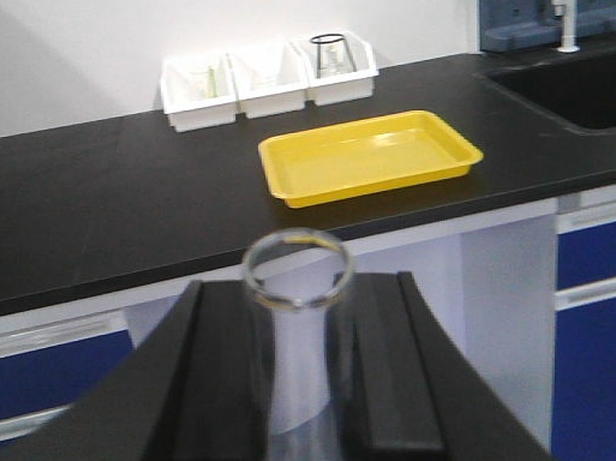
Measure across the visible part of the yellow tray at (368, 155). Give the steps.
True size: about 32.7 cm
Edges: (265, 176), (463, 137)
Size in pixels = sqrt((463 - 265)^2 + (176 - 137)^2) = 202 px
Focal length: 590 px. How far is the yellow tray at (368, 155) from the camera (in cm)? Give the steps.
Depth = focal length * true size / size in pixels = 590 * 32.7 / 202 = 95.5 cm
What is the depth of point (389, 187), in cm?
89.6
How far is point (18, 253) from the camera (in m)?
0.881
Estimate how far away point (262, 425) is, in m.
0.091
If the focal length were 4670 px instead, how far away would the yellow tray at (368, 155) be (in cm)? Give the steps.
Depth = focal length * true size / size in pixels = 4670 * 32.7 / 202 = 756.0 cm
